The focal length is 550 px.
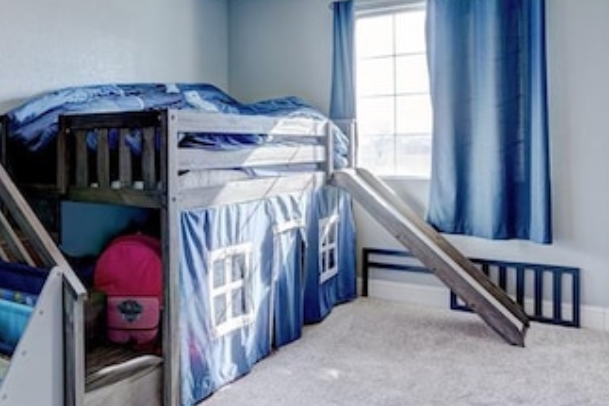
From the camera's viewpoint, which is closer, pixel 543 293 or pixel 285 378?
pixel 285 378

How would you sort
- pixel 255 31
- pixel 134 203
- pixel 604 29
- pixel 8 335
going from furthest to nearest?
pixel 255 31
pixel 604 29
pixel 134 203
pixel 8 335

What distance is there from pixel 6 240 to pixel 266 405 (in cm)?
132

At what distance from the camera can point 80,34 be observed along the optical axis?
10.3 ft

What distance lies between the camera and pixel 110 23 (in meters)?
3.36

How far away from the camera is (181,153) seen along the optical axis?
7.41 ft

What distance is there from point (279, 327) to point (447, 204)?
1.46 meters

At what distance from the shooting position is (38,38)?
2871 mm

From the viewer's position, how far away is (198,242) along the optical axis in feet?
7.99

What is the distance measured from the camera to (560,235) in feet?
12.1

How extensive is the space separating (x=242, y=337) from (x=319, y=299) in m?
0.88

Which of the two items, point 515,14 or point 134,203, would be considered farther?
point 515,14

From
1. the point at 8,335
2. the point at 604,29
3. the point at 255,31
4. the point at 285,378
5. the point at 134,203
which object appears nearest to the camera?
the point at 8,335

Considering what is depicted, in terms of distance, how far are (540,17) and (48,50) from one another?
9.72 ft

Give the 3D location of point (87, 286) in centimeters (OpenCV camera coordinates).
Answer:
(-111, 42, 273)

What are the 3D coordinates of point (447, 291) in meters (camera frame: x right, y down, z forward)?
(0.96, 0.59, 3.99)

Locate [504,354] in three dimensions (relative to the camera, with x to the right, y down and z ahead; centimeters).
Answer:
(106, 80, 319)

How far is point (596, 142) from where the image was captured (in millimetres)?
3536

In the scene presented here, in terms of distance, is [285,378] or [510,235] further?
[510,235]

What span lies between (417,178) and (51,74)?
2.55 metres

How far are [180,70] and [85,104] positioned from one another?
146 centimetres

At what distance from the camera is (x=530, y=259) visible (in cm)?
376

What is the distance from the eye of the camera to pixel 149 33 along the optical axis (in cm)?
371
